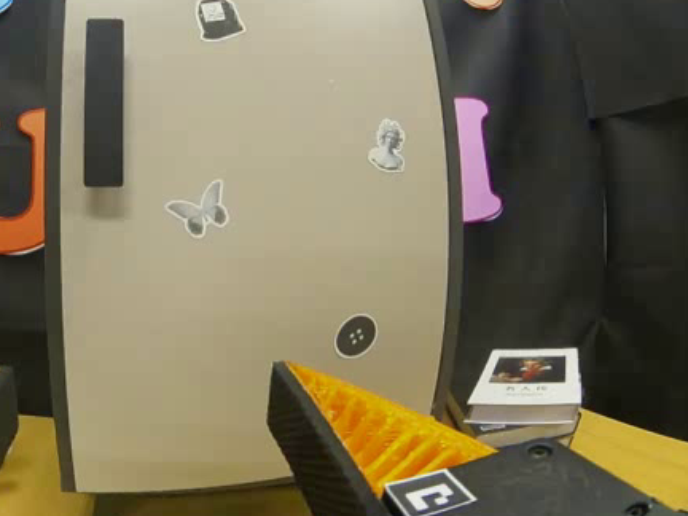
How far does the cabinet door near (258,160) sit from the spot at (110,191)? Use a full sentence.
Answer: The segment joining the spot at (110,191) and the cabinet door near (258,160) has a length of 12.7 centimeters.
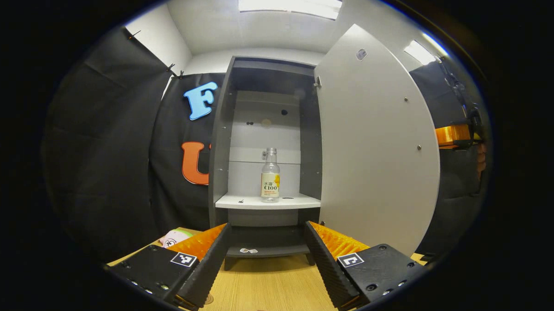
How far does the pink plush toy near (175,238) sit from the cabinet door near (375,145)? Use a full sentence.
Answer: The segment joining the cabinet door near (375,145) and the pink plush toy near (175,238) has a length of 74.2 centimeters.
